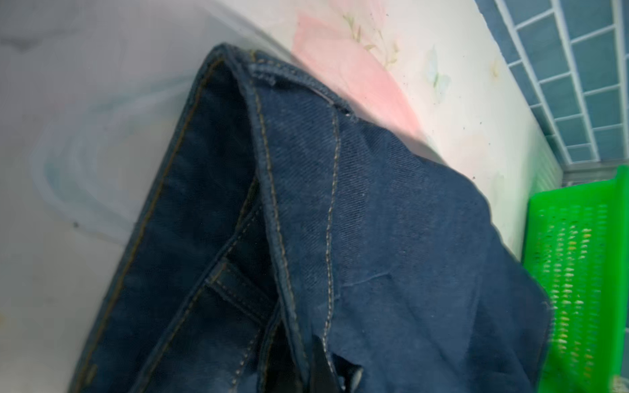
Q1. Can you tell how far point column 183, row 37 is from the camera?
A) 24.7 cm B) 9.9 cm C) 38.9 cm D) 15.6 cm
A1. B

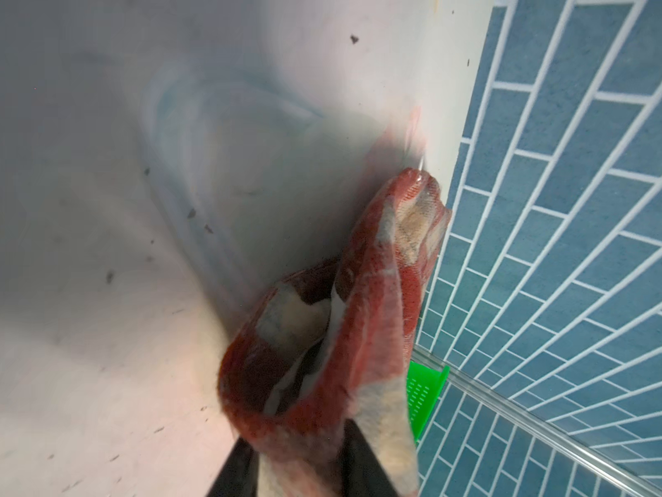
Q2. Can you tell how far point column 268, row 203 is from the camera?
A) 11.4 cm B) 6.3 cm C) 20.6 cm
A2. A

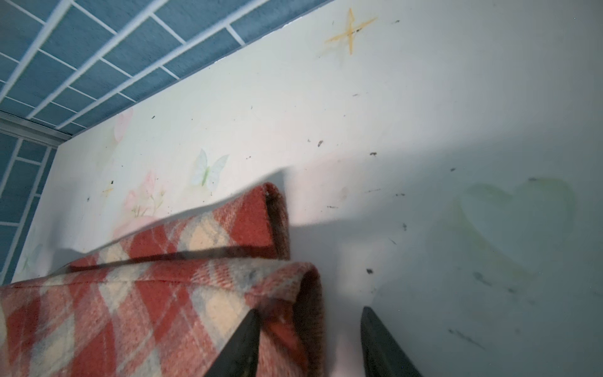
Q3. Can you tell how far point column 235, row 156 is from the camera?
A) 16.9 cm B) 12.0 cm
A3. A

